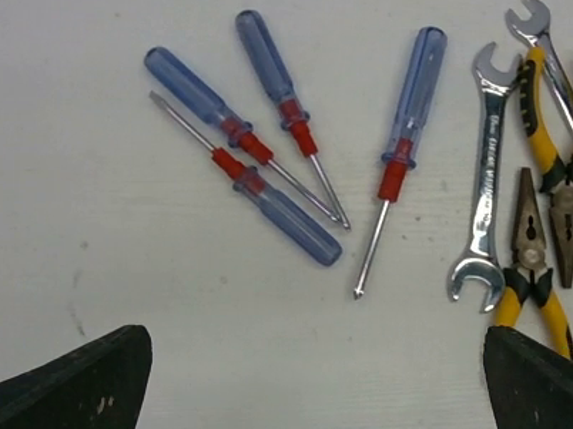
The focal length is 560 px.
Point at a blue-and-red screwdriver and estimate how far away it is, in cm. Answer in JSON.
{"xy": [429, 44], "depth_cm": 36.4}
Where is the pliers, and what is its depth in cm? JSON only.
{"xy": [528, 277], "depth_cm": 36.8}
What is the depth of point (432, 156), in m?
0.376
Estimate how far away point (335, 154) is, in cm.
37.0
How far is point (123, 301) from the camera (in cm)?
35.6
